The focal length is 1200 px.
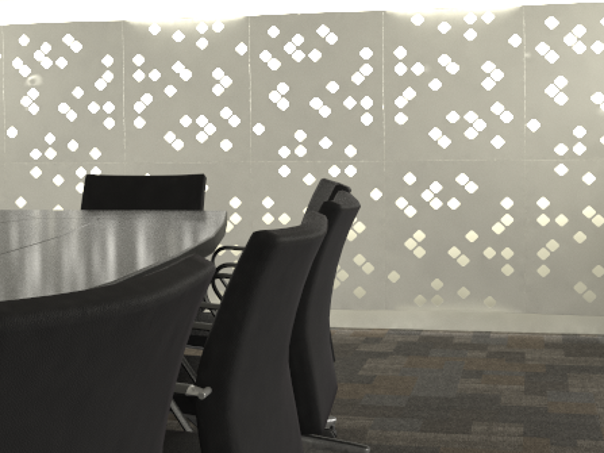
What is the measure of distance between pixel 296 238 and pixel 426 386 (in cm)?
265

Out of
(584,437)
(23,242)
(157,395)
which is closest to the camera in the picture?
(157,395)

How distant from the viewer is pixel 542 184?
5.13m

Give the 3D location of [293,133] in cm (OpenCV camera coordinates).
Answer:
(-4, -42, 532)

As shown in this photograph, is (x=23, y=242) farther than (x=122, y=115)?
No

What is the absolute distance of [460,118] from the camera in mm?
5158

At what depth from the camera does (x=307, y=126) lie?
531 cm

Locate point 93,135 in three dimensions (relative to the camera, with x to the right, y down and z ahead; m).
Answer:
(-0.96, -0.42, 5.49)

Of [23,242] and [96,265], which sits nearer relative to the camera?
[96,265]

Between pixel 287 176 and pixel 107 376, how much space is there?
4279 mm

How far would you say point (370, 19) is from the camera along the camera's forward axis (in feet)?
17.0

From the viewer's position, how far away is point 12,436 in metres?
0.99

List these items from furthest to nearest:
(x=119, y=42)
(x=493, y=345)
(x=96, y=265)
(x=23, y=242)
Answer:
(x=119, y=42) → (x=493, y=345) → (x=23, y=242) → (x=96, y=265)

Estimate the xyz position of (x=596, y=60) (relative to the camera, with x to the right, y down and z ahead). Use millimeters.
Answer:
(1223, -693, 5038)

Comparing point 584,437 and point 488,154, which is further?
point 488,154

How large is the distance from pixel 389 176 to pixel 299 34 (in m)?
0.78

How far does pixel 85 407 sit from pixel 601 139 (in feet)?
14.5

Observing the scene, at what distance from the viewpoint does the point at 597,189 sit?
510cm

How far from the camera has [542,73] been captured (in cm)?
509

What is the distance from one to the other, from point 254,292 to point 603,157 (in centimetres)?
375

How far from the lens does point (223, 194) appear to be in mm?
5377

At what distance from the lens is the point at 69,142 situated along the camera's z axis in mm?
5522

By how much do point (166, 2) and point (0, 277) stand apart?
3.77m
